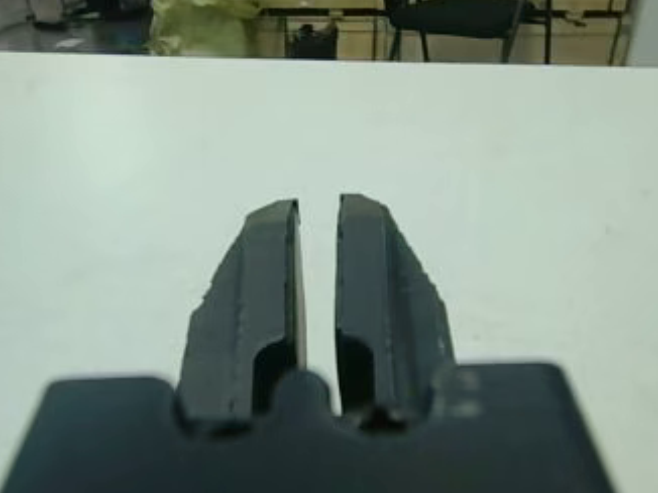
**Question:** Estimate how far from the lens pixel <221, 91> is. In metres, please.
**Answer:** approximately 0.533 m

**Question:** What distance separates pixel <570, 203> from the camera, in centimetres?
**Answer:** approximately 34.2 cm

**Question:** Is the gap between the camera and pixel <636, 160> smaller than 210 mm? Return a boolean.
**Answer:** false

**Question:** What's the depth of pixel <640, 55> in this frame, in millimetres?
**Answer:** approximately 2353 mm

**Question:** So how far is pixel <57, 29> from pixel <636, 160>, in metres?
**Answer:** approximately 3.995 m

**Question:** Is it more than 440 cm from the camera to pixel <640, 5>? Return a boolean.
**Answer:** false

